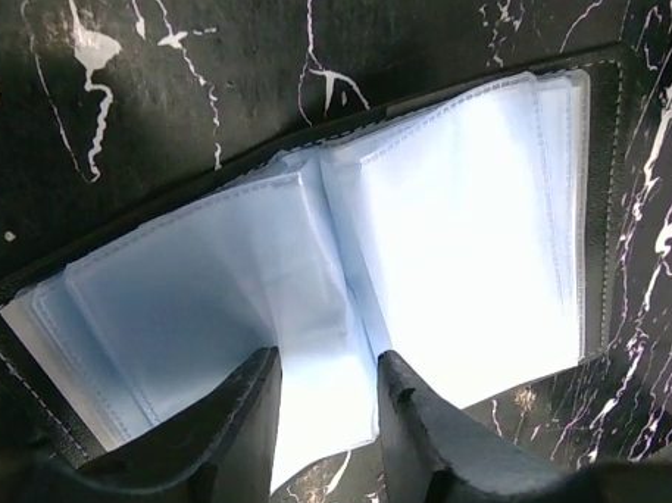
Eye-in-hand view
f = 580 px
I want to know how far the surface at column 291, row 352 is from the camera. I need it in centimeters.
14.5 cm.

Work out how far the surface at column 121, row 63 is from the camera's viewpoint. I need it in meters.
Maybe 0.110 m.

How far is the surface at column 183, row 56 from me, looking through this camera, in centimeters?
It's 11.5 cm away.

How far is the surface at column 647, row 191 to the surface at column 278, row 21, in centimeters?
My estimate is 18.0 cm.

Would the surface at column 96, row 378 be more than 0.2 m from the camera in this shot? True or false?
False

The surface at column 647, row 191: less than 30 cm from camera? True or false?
True

